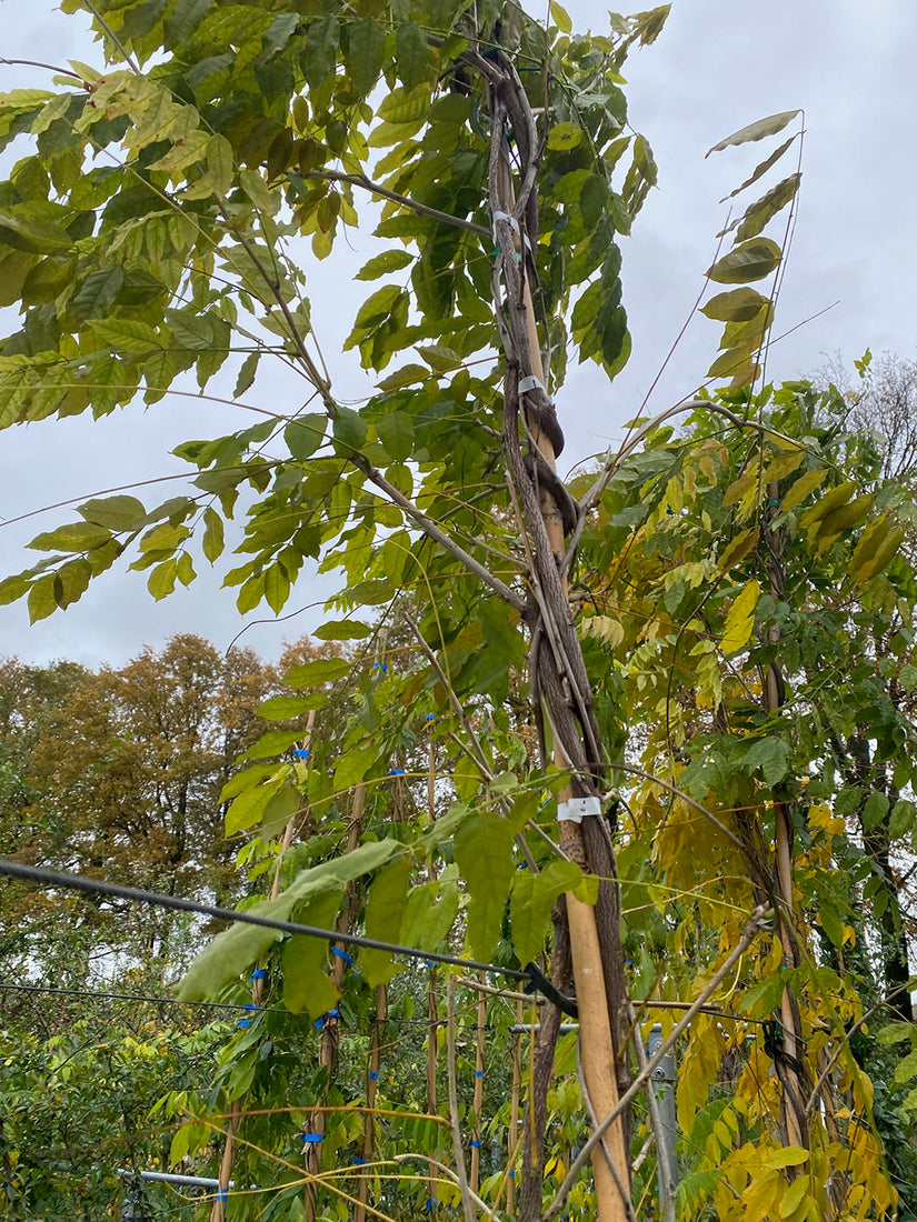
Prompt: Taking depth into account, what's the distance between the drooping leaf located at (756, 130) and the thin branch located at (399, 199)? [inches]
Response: The distance is about 13.3 in.

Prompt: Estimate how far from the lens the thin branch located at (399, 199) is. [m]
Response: 1.028 m from the camera.

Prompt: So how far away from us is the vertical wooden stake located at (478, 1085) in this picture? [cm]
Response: About 190.6 cm.

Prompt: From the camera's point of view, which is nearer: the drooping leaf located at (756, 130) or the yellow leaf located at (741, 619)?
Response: Going with the drooping leaf.

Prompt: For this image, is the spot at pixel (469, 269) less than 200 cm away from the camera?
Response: Yes

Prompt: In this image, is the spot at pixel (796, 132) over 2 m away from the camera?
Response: No

